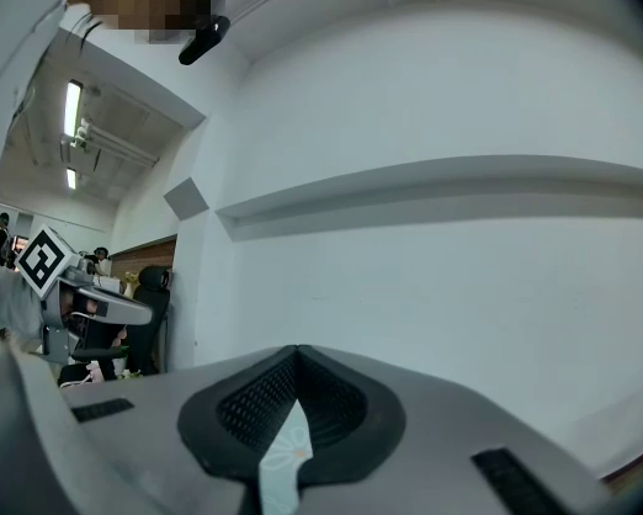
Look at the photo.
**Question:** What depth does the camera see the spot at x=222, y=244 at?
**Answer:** 95.3 centimeters or so.

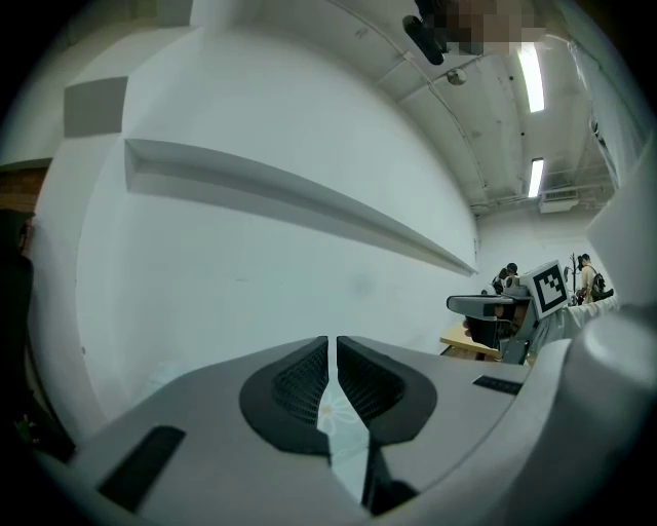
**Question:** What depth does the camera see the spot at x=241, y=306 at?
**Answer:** 57.7 centimeters or so.

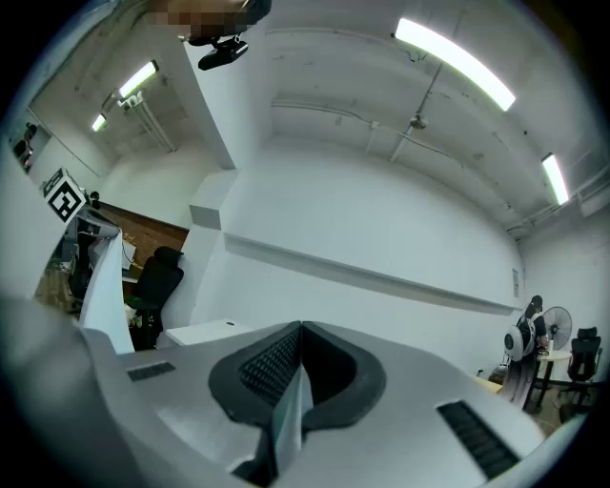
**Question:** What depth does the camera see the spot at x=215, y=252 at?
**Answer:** 123.0 centimeters or so.

